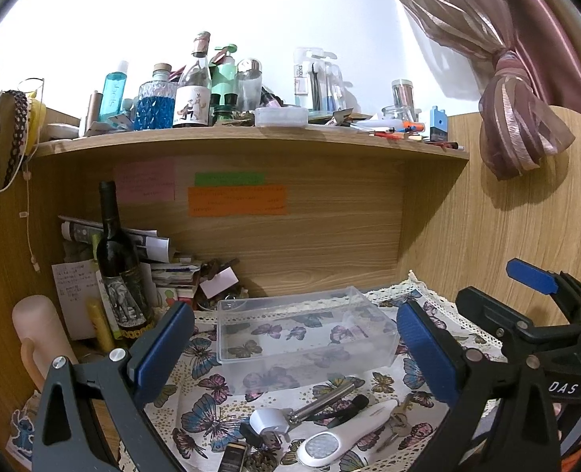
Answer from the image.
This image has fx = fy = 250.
distance from camera to point x=187, y=275: 382 millimetres
camera depth of point x=211, y=144: 307 millimetres
point x=330, y=363/point x=199, y=199 farther from lens: Point x=199, y=199
Euclidean point x=434, y=334–point x=211, y=144: 327 millimetres
farthest of point x=434, y=334 and point x=222, y=187: Point x=222, y=187
point x=134, y=76 distance from lens: 374 millimetres
